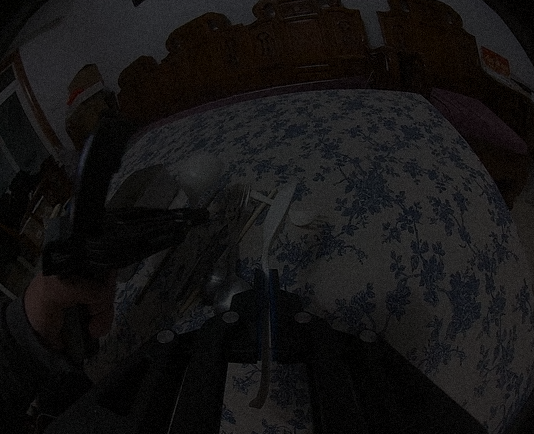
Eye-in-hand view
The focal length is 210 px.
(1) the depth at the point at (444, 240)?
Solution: approx. 16.6 cm
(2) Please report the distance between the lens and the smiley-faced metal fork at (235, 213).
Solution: approx. 27.1 cm
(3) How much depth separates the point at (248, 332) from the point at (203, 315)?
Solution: approx. 11.9 cm
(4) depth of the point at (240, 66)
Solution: approx. 107.2 cm
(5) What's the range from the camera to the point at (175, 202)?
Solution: approx. 33.7 cm
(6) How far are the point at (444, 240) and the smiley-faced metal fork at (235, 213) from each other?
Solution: approx. 26.1 cm
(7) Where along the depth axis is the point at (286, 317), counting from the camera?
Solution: approx. 8.0 cm
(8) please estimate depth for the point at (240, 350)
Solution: approx. 6.4 cm
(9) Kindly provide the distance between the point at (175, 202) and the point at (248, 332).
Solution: approx. 31.4 cm
